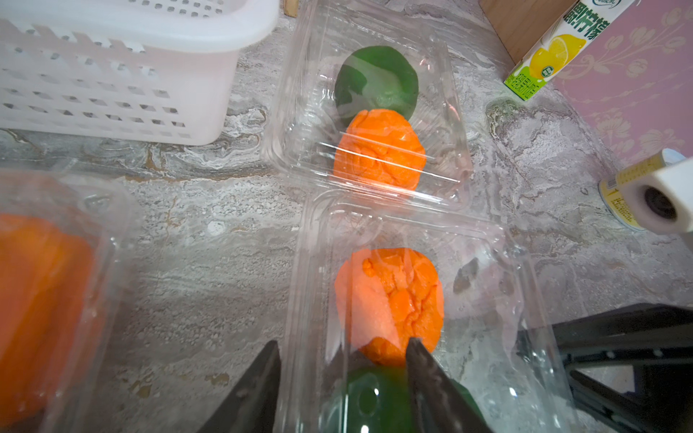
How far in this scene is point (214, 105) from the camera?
0.139 metres

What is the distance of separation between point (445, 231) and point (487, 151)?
13.5 cm

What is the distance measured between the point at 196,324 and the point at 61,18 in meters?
0.131

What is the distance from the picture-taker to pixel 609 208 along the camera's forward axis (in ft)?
1.025

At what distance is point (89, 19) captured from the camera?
74mm

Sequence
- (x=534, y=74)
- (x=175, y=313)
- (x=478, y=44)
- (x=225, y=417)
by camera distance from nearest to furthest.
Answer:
(x=225, y=417) → (x=175, y=313) → (x=534, y=74) → (x=478, y=44)

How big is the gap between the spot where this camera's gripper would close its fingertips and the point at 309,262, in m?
0.082

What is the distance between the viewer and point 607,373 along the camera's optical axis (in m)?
0.206

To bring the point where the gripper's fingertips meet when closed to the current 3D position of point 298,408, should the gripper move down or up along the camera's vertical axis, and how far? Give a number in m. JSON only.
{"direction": "down", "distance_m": 0.053}

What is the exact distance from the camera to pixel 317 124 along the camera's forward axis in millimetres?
227

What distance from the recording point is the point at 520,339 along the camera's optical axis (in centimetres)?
19.6

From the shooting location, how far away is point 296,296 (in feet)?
0.523

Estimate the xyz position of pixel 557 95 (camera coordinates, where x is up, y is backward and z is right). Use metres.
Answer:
(0.189, -0.416, 0.367)

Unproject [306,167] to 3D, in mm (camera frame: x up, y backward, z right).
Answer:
(35, -204, -31)

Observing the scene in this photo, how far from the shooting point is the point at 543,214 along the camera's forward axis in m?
0.270

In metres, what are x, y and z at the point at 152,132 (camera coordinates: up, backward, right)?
(0.048, -0.154, -0.121)

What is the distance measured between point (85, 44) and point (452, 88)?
34.9 cm

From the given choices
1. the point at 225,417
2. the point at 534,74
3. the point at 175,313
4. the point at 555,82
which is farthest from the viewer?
the point at 555,82

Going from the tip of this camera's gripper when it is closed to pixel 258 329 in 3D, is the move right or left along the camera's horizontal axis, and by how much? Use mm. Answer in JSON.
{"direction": "left", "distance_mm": 51}

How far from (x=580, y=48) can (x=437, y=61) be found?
0.168 meters

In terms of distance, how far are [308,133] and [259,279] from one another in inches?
4.94

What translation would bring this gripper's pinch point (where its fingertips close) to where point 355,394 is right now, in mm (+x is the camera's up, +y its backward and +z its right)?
(-26, -14, 5)

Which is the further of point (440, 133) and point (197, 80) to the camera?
point (440, 133)

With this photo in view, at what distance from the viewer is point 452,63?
354mm

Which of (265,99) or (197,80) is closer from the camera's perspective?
(197,80)

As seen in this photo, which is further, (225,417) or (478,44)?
(478,44)

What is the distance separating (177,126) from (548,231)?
34.8cm
